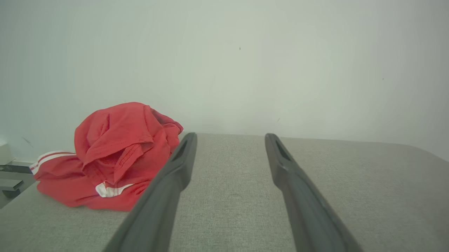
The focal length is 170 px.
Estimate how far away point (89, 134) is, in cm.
26.0
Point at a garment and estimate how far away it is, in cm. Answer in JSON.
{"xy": [99, 177], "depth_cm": 25.5}
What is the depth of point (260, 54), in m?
0.587
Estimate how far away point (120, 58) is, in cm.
57.3
